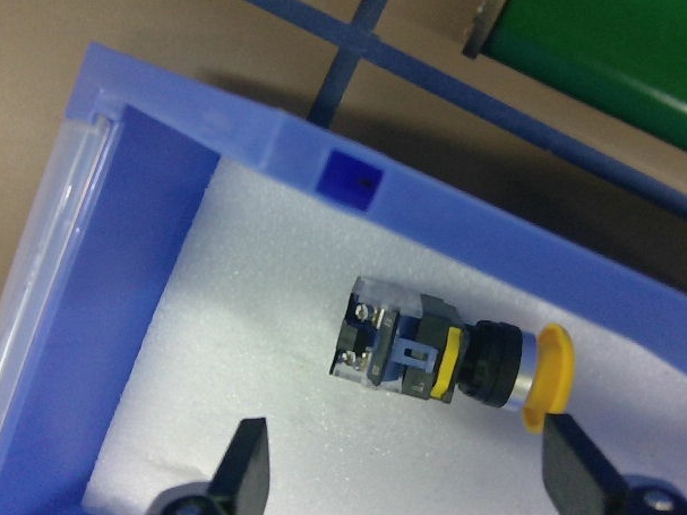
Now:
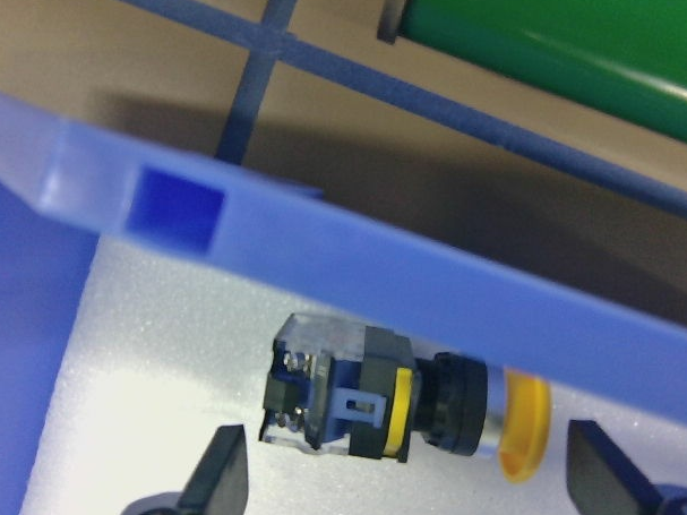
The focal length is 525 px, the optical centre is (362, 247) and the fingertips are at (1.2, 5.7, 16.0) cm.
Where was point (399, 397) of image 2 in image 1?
[450, 350]
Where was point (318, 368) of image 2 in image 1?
[385, 320]
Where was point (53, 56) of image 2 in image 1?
[169, 36]
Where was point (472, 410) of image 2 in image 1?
[507, 369]
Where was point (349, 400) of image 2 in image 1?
[407, 348]
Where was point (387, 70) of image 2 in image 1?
[458, 77]
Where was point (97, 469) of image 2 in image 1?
[181, 390]
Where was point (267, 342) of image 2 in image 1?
[336, 298]
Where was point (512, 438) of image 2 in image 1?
[537, 395]
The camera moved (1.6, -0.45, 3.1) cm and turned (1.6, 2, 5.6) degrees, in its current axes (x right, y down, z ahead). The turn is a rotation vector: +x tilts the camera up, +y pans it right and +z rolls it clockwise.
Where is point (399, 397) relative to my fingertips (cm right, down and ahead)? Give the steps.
In image 1: (450, 350)
Lens distortion: small
With the camera's turn undone = (450, 350) rotated by (-1.6, -2, -5.6) degrees = (442, 356)
Disparity in x = 442 - 399 = 43 px
Pixels from centre = 442 - 362 = 80 px
Depth = (focal length · move right - pixels from centre · move ahead) / disparity = (525 · 1.6 - 80 · 3.1) / 43 = (840 - 248) / 43 = 592 / 43 = 13.8 cm
Right of the camera = (x - centre x) · depth / focal length = (399 - 362) · 13.8 / 525 = 1.0 cm
Down from the camera = (y - centre y) · depth / focal length = (397 - 247) · 13.8 / 525 = 3.9 cm
From the fingertips = (right, down, depth) - fingertips = (1.0, 3.9, 13.8) - (1.2, 5.7, 16.0) = (-0.2, -1.8, -2.2) cm
Would the fingertips close on that exact spot? no
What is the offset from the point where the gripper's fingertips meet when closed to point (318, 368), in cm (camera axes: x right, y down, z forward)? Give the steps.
In image 1: (385, 320)
Lens distortion: small
With the camera's turn undone = (385, 320) rotated by (-1.6, -2, -5.6) degrees = (374, 333)
Disparity in x = 374 - 318 = 56 px
Pixels from centre = 374 - 362 = 12 px
Depth = (focal length · move right - pixels from centre · move ahead) / disparity = (525 · 1.6 - 12 · 3.1) / 56 = (840 - 37.2) / 56 = 802.8 / 56 = 14.3 cm
Right of the camera = (x - centre x) · depth / focal length = (318 - 362) · 14.3 / 525 = -1.2 cm
Down from the camera = (y - centre y) · depth / focal length = (368 - 247) · 14.3 / 525 = 3.3 cm
From the fingertips = (right, down, depth) - fingertips = (-1.2, 3.3, 14.3) - (1.2, 5.7, 16.0) = (-2.4, -2.4, -1.7) cm
Would the fingertips close on that exact spot? no
